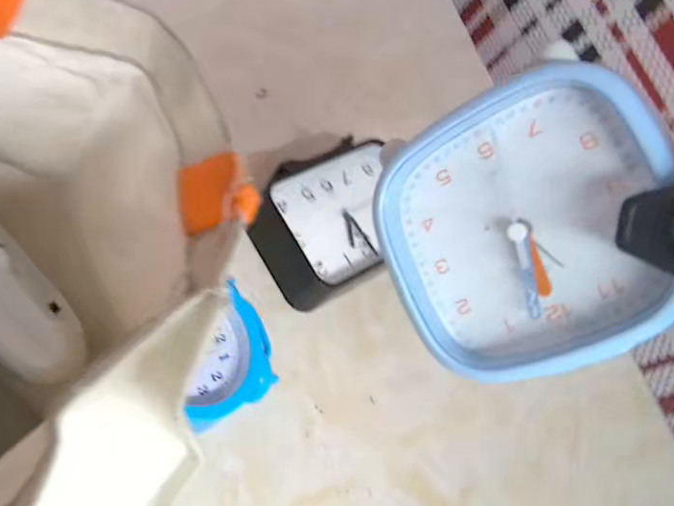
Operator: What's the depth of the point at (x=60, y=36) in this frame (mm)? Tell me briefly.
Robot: Close to 262 mm.
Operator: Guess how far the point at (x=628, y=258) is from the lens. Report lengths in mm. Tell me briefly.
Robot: 263 mm.
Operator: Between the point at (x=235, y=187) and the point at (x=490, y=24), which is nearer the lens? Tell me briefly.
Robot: That's the point at (x=235, y=187).
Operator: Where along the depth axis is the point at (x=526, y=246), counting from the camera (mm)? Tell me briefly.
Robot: Looks like 259 mm.
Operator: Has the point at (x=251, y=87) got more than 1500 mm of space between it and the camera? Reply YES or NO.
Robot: NO
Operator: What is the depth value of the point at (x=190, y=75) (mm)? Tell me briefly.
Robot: That's 293 mm.
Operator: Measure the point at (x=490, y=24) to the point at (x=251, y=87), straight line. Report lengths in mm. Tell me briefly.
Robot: Approximately 379 mm.
